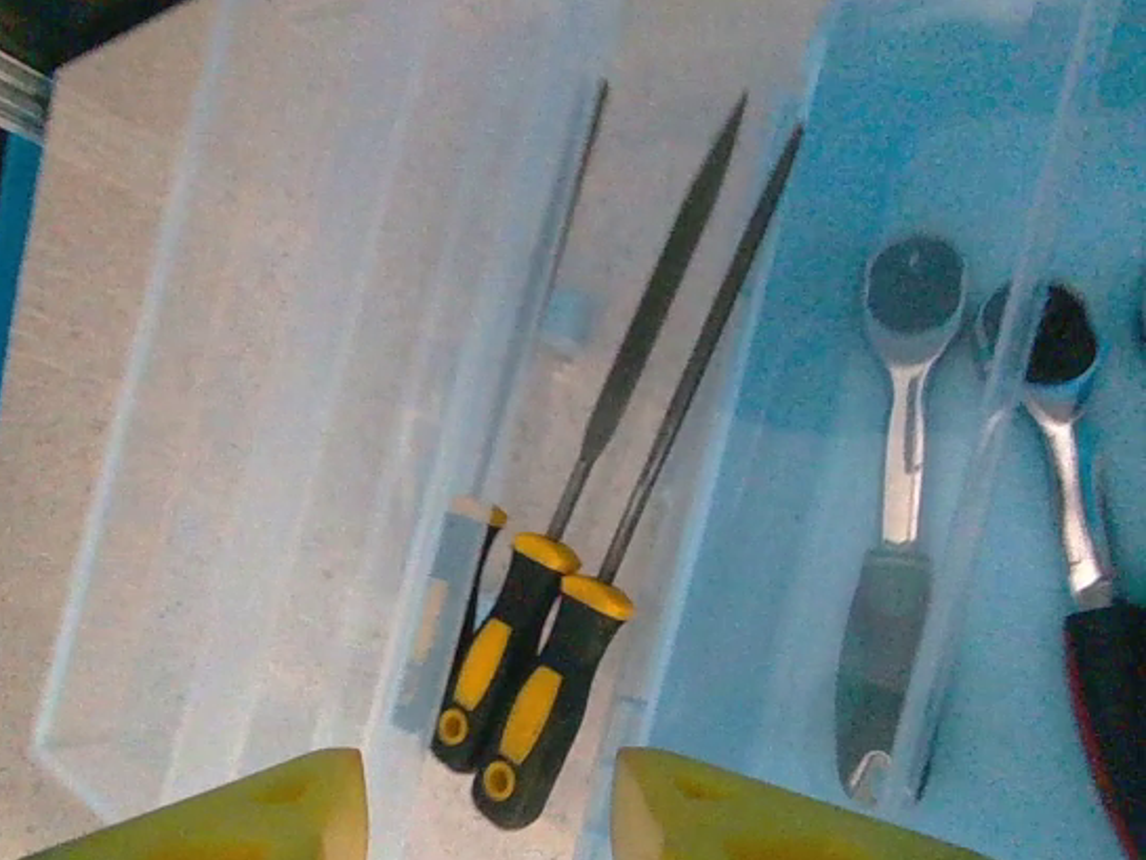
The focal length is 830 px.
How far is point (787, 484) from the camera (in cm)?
24.7
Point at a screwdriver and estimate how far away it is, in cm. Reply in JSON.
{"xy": [512, 783], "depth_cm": 18.9}
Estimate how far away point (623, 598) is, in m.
0.189
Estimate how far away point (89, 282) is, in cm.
51.2
